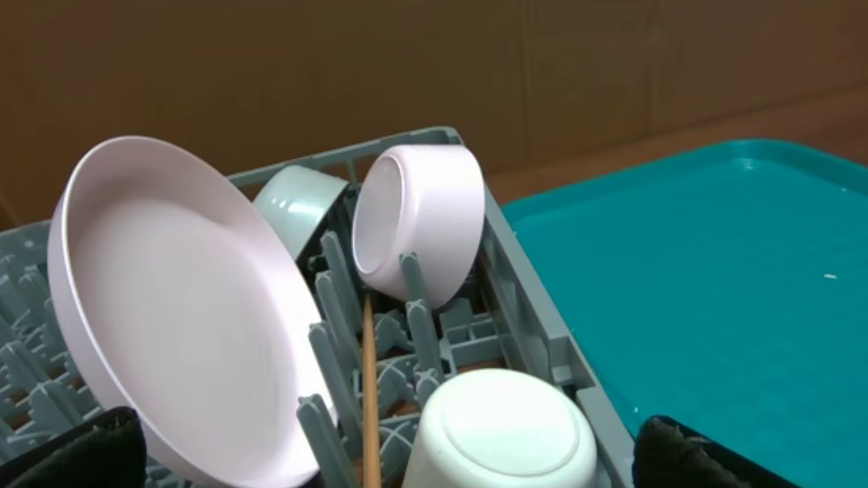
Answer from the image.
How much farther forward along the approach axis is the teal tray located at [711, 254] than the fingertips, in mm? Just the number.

274

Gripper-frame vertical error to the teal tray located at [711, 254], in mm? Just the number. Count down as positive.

96

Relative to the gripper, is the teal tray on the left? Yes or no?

No.

